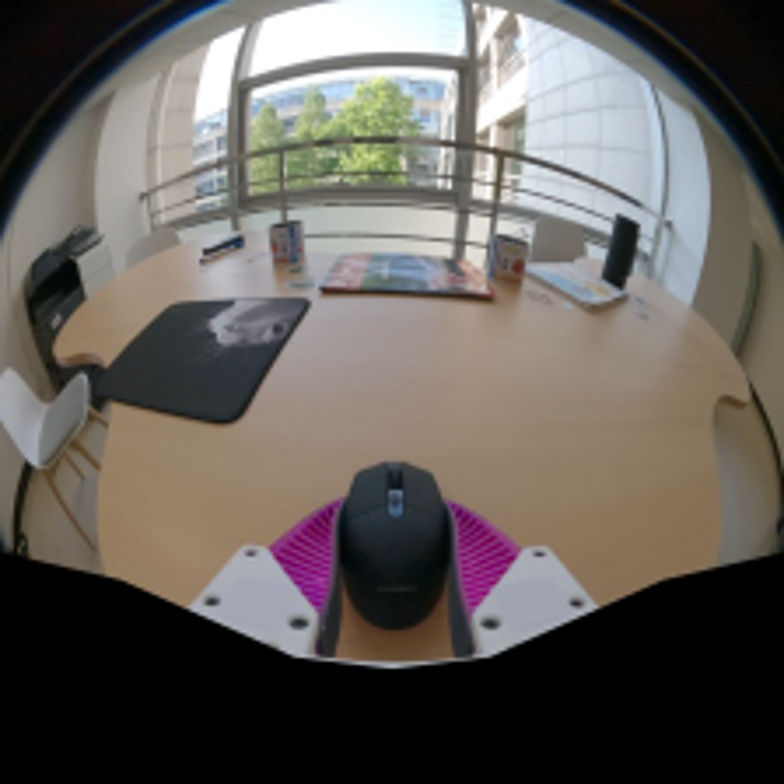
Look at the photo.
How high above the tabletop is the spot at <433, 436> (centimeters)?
Measured up from the tabletop, the spot at <433, 436> is at 0.0 cm.
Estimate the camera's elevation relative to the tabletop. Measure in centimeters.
The camera is 19.7 cm above the tabletop.
